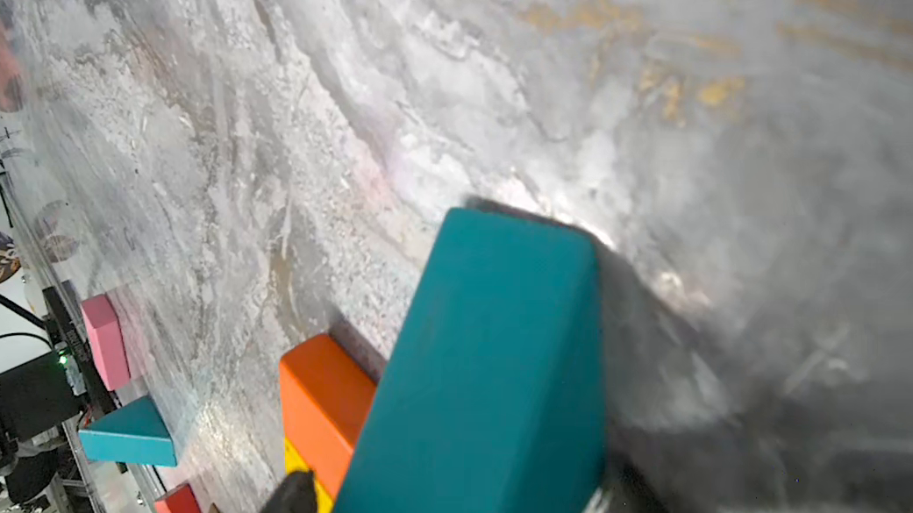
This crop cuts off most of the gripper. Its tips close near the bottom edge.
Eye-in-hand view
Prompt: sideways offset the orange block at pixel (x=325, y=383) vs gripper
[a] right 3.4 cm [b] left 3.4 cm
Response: b

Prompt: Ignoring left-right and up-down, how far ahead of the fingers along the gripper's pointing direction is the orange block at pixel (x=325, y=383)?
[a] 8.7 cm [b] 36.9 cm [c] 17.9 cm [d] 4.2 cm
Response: d

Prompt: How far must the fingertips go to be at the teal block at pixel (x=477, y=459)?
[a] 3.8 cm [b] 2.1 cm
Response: b

